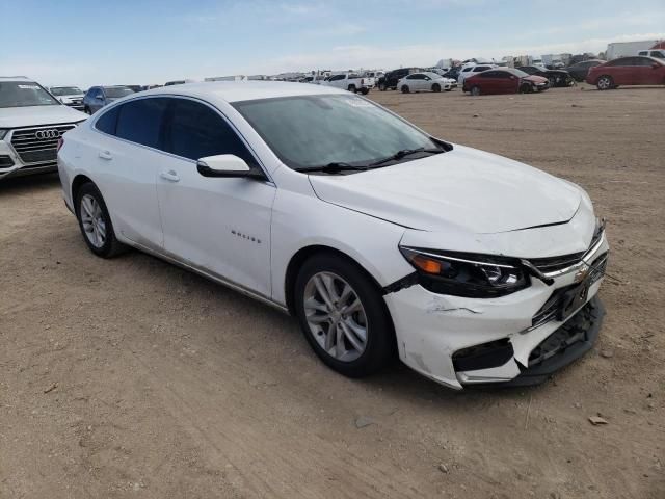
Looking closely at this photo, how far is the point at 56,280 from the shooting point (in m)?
4.98

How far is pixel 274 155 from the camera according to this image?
3.50 metres

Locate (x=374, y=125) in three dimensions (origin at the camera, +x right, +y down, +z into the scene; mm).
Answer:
(319, -942, 4172)

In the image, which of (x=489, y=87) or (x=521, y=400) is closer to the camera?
(x=521, y=400)

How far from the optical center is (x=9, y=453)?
2.75 metres

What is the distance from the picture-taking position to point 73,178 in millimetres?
5340

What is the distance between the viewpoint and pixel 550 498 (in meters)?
2.34

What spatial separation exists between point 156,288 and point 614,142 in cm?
968

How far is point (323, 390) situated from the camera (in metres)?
3.16

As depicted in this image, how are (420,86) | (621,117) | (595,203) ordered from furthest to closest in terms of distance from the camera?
(420,86), (621,117), (595,203)

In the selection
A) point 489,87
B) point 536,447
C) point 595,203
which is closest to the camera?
point 536,447

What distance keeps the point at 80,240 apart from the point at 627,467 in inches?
220

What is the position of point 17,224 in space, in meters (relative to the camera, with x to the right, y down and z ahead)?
(-3.95, -0.32, 6.89)

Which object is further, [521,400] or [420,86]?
[420,86]

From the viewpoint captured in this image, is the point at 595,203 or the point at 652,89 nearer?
the point at 595,203

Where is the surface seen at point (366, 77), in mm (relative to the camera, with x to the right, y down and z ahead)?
(2572, -13097, 41875)

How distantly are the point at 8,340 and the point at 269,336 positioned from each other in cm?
186

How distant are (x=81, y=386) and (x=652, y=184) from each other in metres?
7.12

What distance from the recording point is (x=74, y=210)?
5543 millimetres

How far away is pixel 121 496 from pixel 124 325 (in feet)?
5.79

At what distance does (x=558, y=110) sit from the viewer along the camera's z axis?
18172 millimetres

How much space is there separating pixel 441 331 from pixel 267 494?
1.10m

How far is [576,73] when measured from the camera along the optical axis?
3891cm
